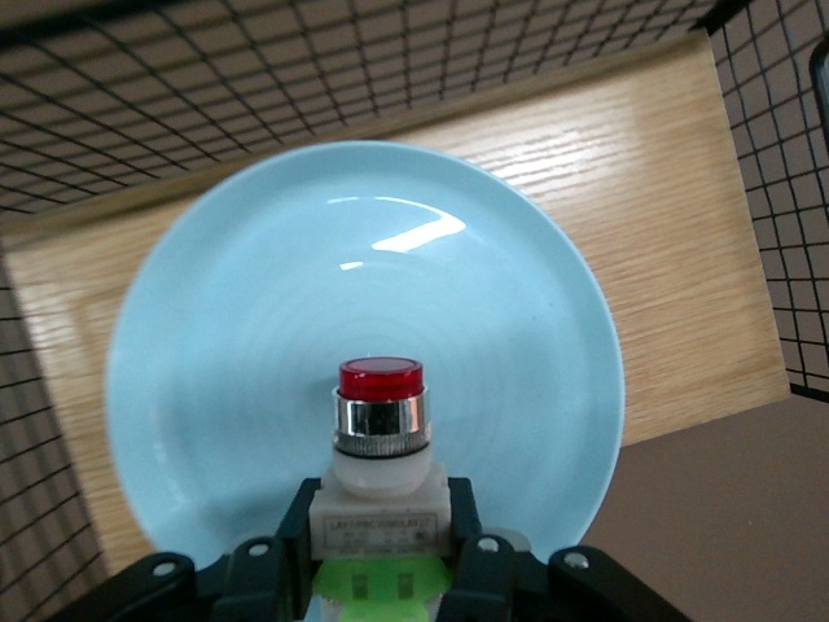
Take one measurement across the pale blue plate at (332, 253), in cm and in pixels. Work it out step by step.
True size ≈ 18.3 cm
Opposite edges: (109, 358), (618, 346)
Size in pixels = √((618 - 109)² + (358 - 346)²) = 509 px
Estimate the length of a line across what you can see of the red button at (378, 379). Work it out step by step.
True size ≈ 2.3 cm
Opposite edges: (340, 379), (421, 379)
Size in pixels = 421 - 340 = 81 px
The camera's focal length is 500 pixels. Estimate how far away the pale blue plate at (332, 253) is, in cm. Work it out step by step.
Depth = focal length · true size / size in pixels = 500 · 18.3 / 509 = 18.0 cm
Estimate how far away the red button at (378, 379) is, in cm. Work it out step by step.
Depth = focal length · true size / size in pixels = 500 · 2.3 / 81 = 14.2 cm
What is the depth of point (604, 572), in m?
0.105
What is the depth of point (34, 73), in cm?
11.4
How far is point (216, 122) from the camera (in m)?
0.163
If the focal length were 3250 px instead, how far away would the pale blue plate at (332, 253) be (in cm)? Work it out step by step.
Depth = focal length · true size / size in pixels = 3250 · 18.3 / 509 = 116.8 cm
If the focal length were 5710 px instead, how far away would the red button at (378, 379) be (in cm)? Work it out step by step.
Depth = focal length · true size / size in pixels = 5710 · 2.3 / 81 = 162.1 cm
